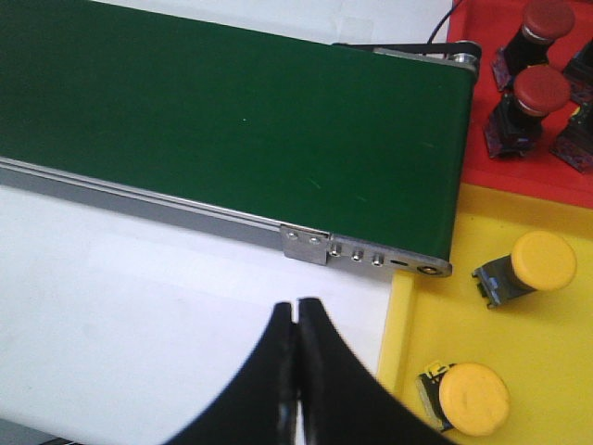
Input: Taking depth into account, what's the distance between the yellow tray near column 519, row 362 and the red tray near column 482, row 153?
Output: approx 168 mm
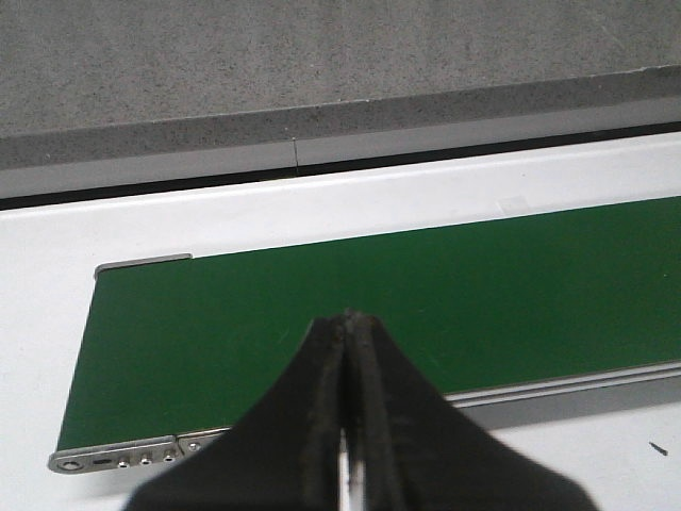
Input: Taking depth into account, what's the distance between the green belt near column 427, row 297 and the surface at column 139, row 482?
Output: approx 250 mm
